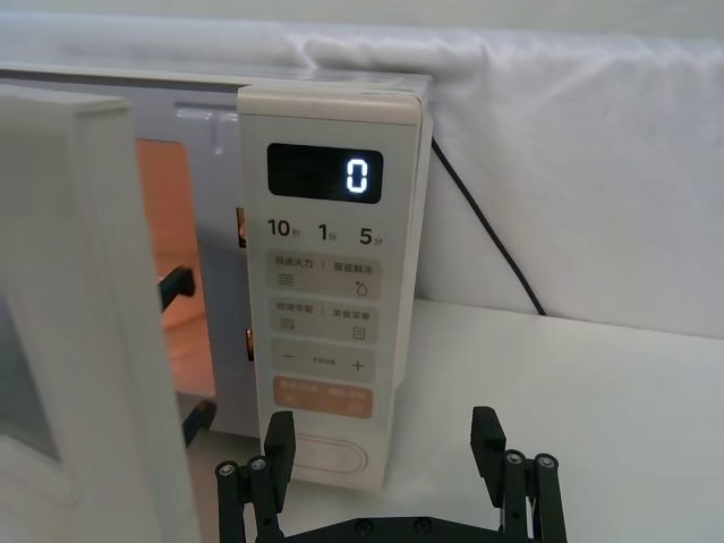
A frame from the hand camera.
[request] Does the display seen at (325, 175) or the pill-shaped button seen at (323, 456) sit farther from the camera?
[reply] the pill-shaped button
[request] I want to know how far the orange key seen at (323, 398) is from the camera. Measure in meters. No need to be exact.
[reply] 0.27 meters
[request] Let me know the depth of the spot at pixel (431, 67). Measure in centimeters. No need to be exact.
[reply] 43 centimeters
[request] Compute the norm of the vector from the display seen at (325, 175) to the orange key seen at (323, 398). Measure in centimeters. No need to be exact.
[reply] 13 centimeters
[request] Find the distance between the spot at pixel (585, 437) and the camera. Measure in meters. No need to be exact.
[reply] 0.36 meters
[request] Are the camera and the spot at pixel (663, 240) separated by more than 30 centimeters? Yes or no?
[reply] yes
